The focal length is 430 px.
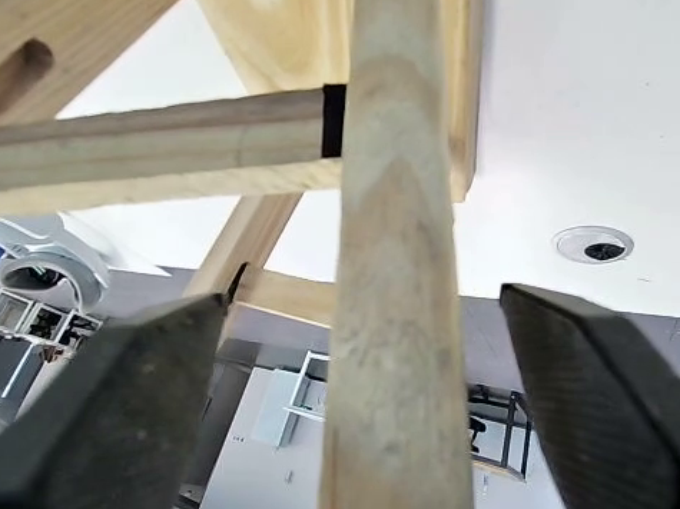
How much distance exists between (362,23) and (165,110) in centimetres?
5.4

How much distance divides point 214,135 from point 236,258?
113 mm

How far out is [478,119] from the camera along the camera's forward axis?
10.47 inches

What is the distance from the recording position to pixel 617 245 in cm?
32.9

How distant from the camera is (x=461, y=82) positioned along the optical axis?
0.725 feet

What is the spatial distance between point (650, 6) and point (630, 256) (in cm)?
20.2

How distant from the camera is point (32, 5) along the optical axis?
5.27 inches

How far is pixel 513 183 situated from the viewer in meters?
0.30

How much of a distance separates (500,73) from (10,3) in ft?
0.69

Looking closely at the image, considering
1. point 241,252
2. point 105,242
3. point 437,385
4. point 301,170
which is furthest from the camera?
point 105,242

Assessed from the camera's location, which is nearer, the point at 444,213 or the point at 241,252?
the point at 444,213

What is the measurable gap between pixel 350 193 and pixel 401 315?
0.94 inches

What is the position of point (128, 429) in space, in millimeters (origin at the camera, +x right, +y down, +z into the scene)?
(-31, 25, 61)

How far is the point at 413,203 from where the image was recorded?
0.07 meters

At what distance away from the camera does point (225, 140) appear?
0.332ft

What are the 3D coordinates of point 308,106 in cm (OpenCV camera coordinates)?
(-0.7, -3.3, 9.8)

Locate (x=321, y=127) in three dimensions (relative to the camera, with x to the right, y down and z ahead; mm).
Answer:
(-4, -27, 95)

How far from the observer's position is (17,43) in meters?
0.13

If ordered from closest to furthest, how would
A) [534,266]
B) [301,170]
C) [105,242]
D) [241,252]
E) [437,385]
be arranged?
[437,385]
[301,170]
[241,252]
[534,266]
[105,242]

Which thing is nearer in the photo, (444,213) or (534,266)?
(444,213)

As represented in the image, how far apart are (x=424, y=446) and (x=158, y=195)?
87mm

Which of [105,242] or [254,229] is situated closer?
[254,229]

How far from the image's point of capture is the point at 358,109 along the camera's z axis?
0.271 ft
